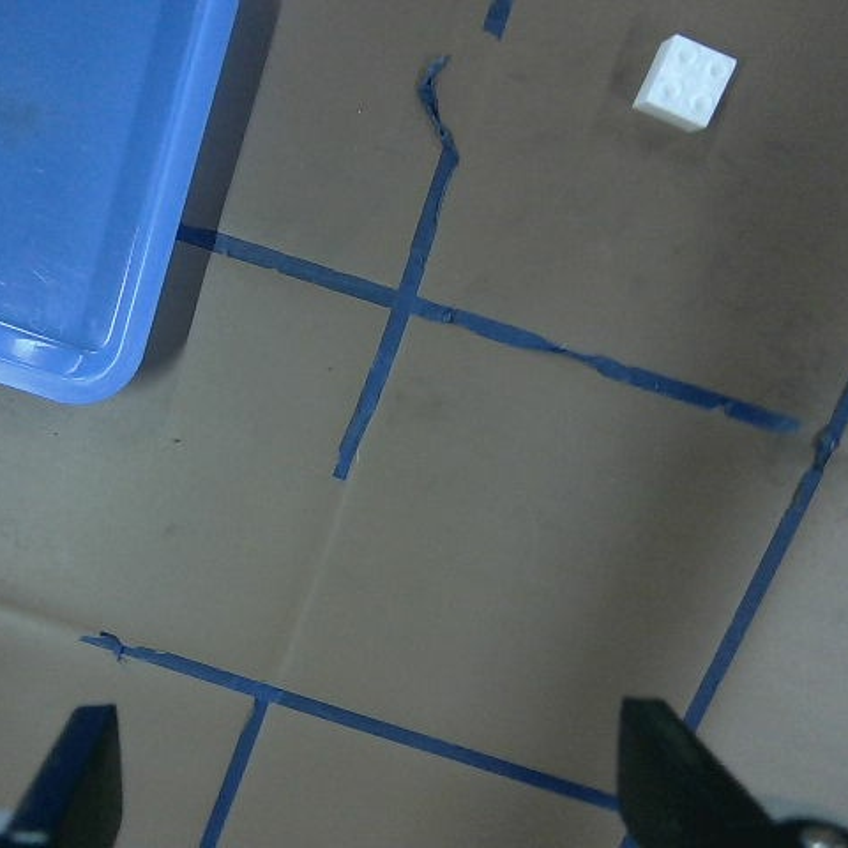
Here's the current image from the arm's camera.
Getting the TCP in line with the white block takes 16.4 cm to the right and 19.2 cm up.
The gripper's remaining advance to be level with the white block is 24.2 cm.
